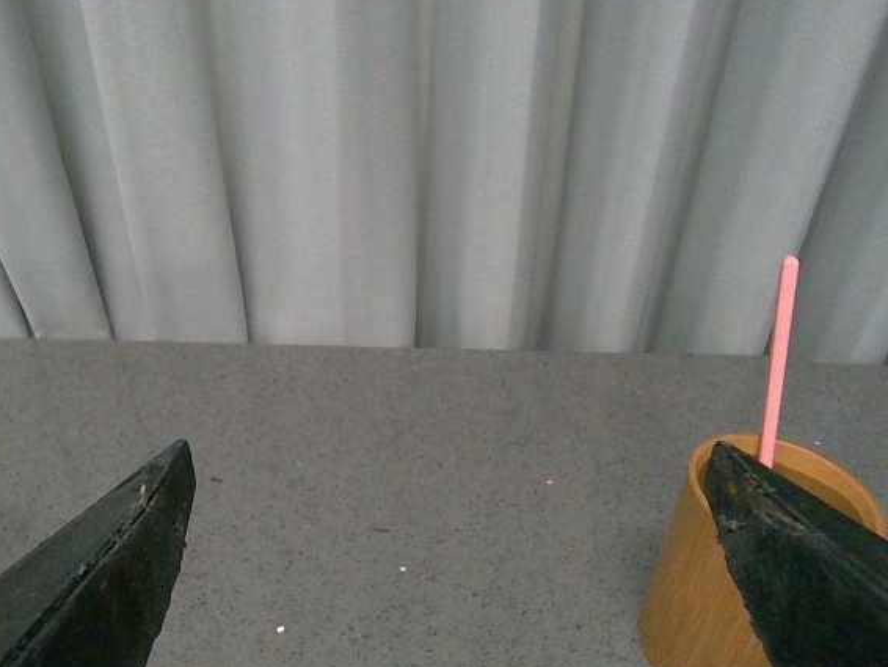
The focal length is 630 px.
Prompt: depth of the tan cylindrical holder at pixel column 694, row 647
Response: 31.8 centimeters.

Prompt: Camera view: the tan cylindrical holder left or right of the gripper?
Response: Right.

Prompt: What advance is still needed to bring the fingertips level with the pink chopstick?
Response: 21.1 centimeters.

Prompt: How much up-down offset separates the tan cylindrical holder from the TCP's approach line in the tool frame?
Response: Down 23.7 centimeters.

